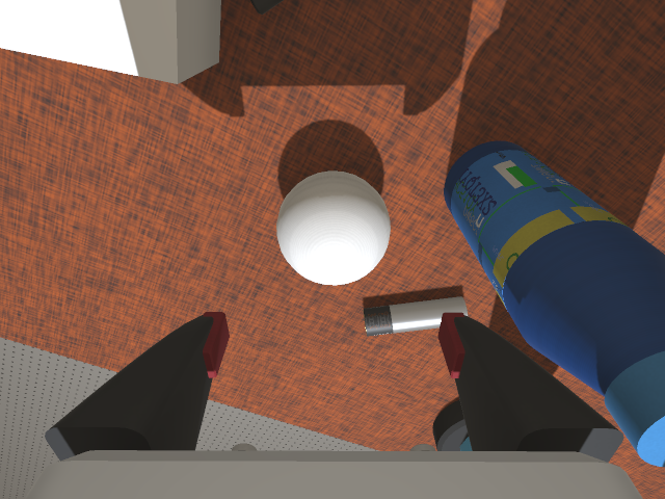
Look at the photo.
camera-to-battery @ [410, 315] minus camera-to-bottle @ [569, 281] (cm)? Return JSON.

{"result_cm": 12.9}

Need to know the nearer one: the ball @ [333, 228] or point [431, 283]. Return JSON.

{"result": "ball @ [333, 228]"}

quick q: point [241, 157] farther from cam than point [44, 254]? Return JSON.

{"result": false}

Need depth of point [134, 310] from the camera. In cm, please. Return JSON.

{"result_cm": 25.8}

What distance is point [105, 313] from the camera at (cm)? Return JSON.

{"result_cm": 25.9}

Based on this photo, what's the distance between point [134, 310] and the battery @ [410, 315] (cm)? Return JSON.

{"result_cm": 18.5}

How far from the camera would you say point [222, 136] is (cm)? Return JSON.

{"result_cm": 19.4}

